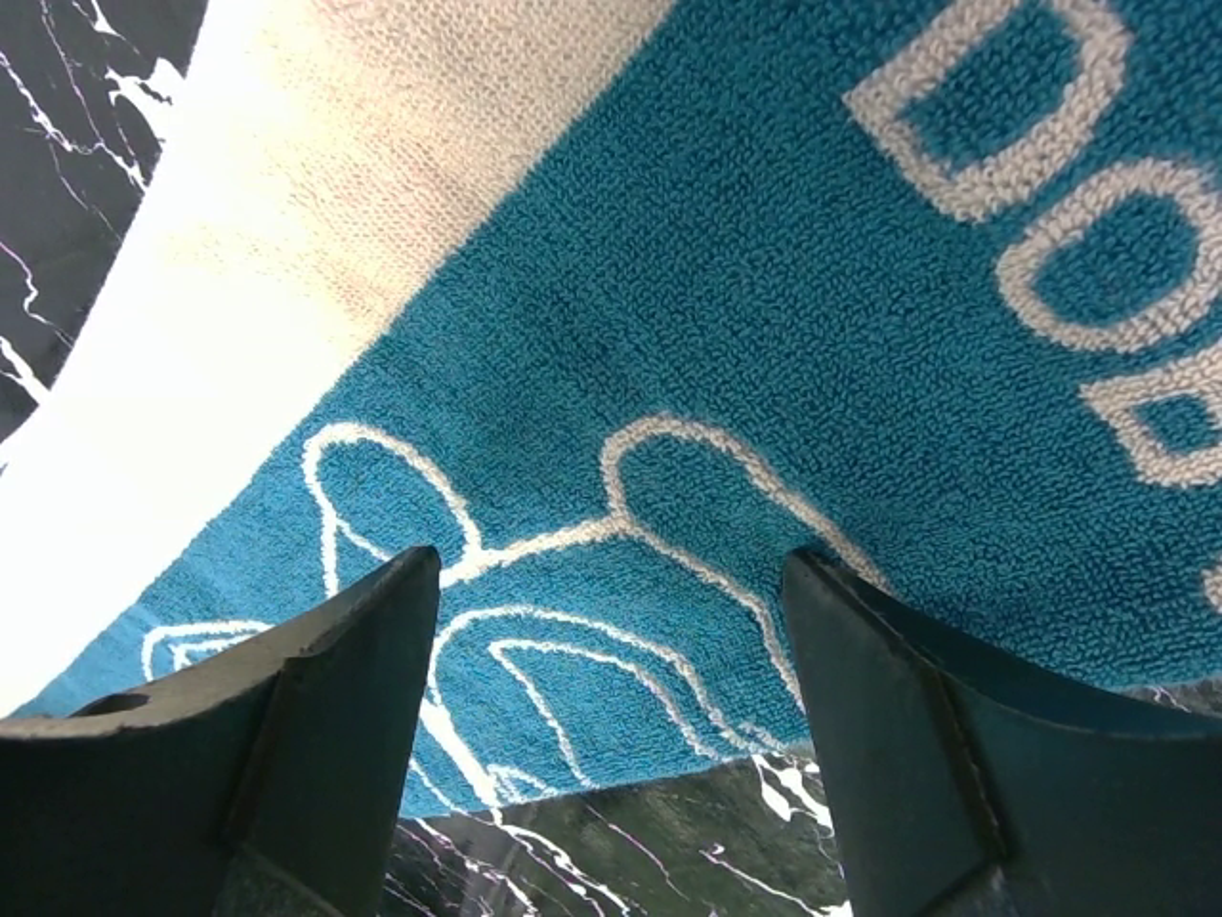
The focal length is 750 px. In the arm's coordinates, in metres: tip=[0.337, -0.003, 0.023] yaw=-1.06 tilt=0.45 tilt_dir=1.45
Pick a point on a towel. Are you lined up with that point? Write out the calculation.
Towel: at (617, 304)
Where the gripper would land: (627, 534)
Gap right in the picture ≈ -0.002 m
Gap up in the picture ≈ 0.050 m
Picture right, in the arm's axes = (cos(yaw), sin(yaw)) = (cos(-1.06), sin(-1.06)) = (0.489, -0.872)
Picture up, in the arm's axes = (-sin(yaw), cos(yaw)) = (0.872, 0.489)
Move = gap right * picture right + gap up * picture up = -0.002 * (0.489, -0.872) + 0.050 * (0.872, 0.489) = (0.043, 0.026) m
New position = tip + move = (0.337, -0.003) + (0.043, 0.026) = (0.380, 0.023) m
Length of the move = sqrt(0.043^2 + 0.026^2) = 0.050 m
Lined up (within 0.02 m)? 0.050 >= 0.02, so no
